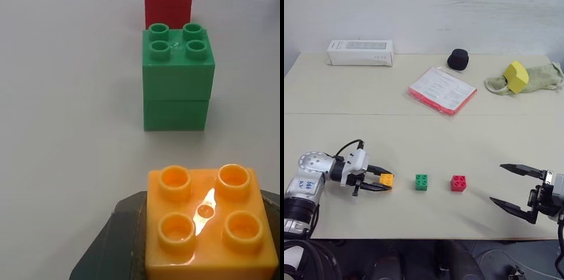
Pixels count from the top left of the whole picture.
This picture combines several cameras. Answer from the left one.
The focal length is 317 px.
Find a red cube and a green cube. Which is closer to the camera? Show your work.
Red cube: at (169, 2), depth: about 20.4 cm
Green cube: at (177, 77), depth: about 14.0 cm
Depths: 14.0 < 20.4
Closer to the camera: green cube
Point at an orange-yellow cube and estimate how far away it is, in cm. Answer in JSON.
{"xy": [207, 241], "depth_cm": 7.6}
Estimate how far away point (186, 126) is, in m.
0.158
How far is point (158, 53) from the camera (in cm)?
13.5
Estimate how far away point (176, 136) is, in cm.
15.6
